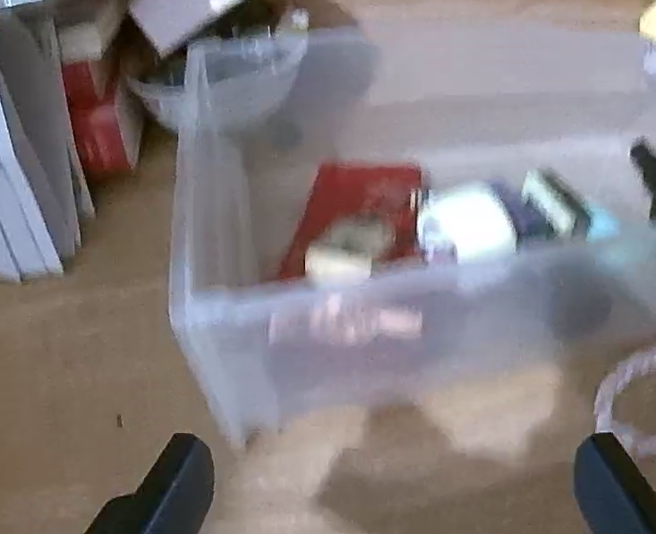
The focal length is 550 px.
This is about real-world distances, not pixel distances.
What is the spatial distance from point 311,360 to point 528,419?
3.51 inches

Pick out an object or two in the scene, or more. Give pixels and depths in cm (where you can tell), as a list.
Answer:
- clear plastic bin (217,273)
- red packet (360,193): 26.7 cm

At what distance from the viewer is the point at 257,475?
182mm

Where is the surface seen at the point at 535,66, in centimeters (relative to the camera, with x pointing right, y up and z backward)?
(11.0, 11.1, -27.2)

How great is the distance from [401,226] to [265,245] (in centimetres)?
6.3

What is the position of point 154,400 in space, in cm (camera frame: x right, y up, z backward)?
(-6.9, -5.1, -20.4)

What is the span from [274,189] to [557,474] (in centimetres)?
19.2

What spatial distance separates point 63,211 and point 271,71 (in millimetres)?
122

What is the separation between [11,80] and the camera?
191mm

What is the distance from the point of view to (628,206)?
0.27 m

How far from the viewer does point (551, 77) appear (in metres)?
0.28

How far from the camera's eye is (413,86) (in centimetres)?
27.2

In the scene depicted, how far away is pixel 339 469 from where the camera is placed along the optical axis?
0.596 feet

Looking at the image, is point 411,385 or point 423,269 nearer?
point 423,269

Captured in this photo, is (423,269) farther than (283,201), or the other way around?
(283,201)

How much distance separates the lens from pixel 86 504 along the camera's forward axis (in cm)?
17.4

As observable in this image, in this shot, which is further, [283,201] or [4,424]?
[283,201]

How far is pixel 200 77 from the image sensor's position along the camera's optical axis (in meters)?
0.23
